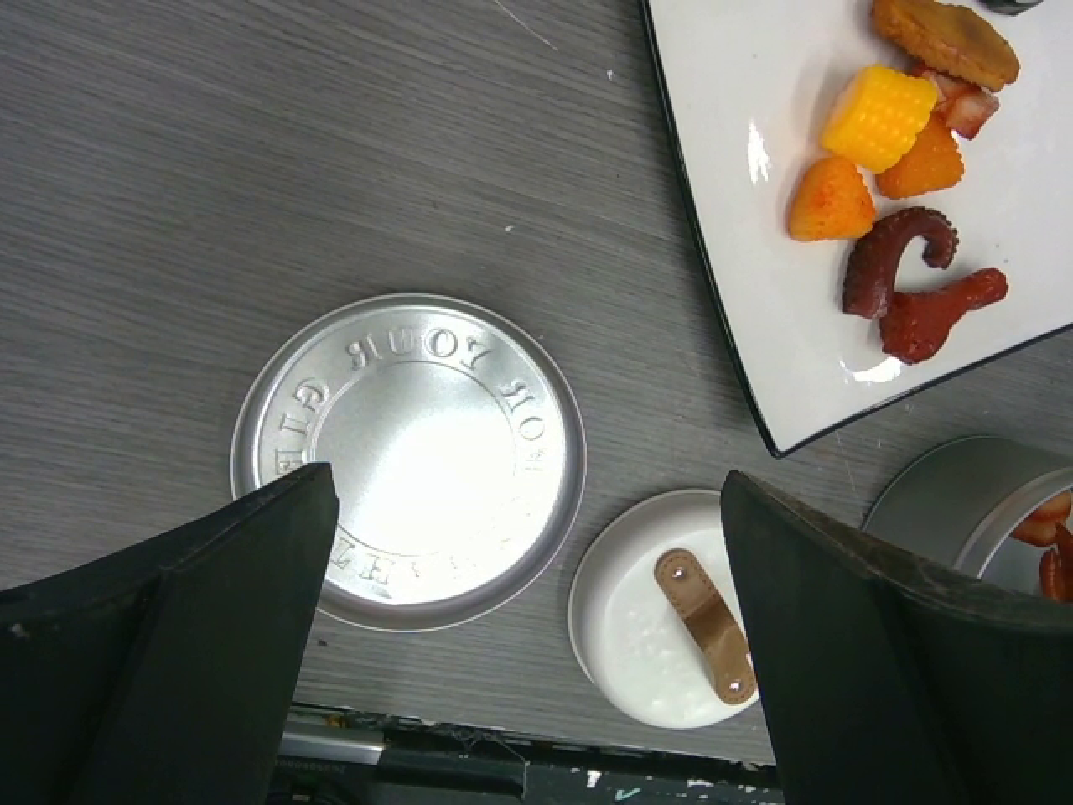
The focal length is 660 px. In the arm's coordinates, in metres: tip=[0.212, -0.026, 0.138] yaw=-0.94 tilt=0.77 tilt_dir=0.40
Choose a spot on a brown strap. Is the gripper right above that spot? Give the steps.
Brown strap: at (683, 579)
Spot straight below the gripper: (464, 405)
Gap right in the picture ~ 0.088 m
Gap up in the picture ~ -0.071 m
Picture right, in the arm's axes = (cos(yaw), sin(yaw)) = (cos(-0.94), sin(-0.94)) = (0.590, -0.808)
Picture up, in the arm's axes = (-sin(yaw), cos(yaw)) = (0.808, 0.590)
Move = gap right * picture right + gap up * picture up = 0.088 * (0.590, -0.808) + (-0.071) * (0.808, 0.590) = (-0.005, -0.113) m
Target = tip + move = (0.212, -0.026) + (-0.005, -0.113) = (0.207, -0.139) m
Length of the move = sqrt((-0.005)**2 + (-0.113)**2) = 0.113 m
Lined up (within 0.02 m)? 0.113 >= 0.02, so no
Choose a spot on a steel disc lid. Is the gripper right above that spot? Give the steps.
Steel disc lid: at (441, 415)
Spot straight below the gripper: (464, 405)
Gap right in the picture ~ -0.009 m
Gap up in the picture ~ -0.004 m
Picture right, in the arm's axes = (cos(yaw), sin(yaw)) = (cos(-0.94), sin(-0.94)) = (0.590, -0.808)
Picture up, in the arm's axes = (-sin(yaw), cos(yaw)) = (0.808, 0.590)
Move = gap right * picture right + gap up * picture up = -0.009 * (0.590, -0.808) + (-0.004) * (0.808, 0.590) = (-0.009, 0.005) m
Target = tip + move = (0.212, -0.026) + (-0.009, 0.005) = (0.203, -0.021) m
Length of the move = sqrt((-0.009)**2 + 0.005**2) = 0.010 m
Lined up (within 0.02 m)? 0.010 < 0.02, so yes
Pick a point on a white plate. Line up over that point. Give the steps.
White plate: at (750, 71)
Spot straight below the gripper: (464, 405)
Gap right in the picture ~ 0.111 m
Gap up in the picture ~ 0.133 m
Picture right, in the arm's axes = (cos(yaw), sin(yaw)) = (cos(-0.94), sin(-0.94)) = (0.590, -0.808)
Picture up, in the arm's axes = (-sin(yaw), cos(yaw)) = (0.808, 0.590)
Move = gap right * picture right + gap up * picture up = 0.111 * (0.590, -0.808) + 0.133 * (0.808, 0.590) = (0.173, -0.011) m
Target = tip + move = (0.212, -0.026) + (0.173, -0.011) = (0.385, -0.037) m
Length of the move = sqrt(0.173**2 + (-0.011)**2) = 0.173 m
Lined up already (within 0.02 m)? 0.173 >= 0.02, so no
